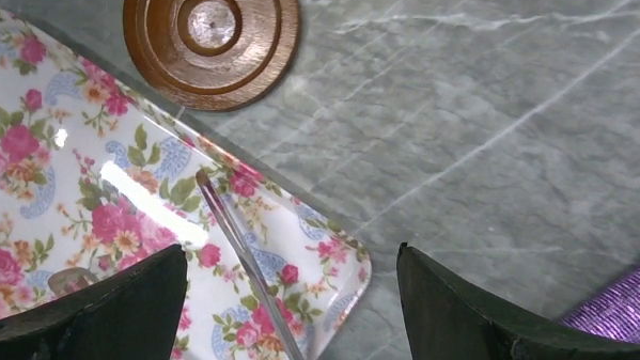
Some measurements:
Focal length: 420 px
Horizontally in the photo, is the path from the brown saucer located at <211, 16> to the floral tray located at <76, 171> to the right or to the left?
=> Left
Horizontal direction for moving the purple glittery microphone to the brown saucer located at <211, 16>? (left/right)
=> Left
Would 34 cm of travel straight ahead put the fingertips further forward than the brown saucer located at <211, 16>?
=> Yes
